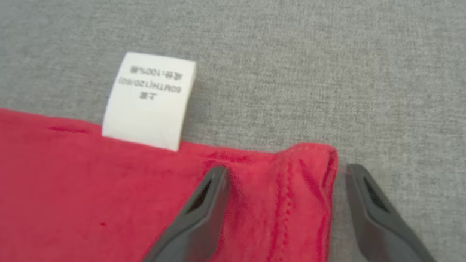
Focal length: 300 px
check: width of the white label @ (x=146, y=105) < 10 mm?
no
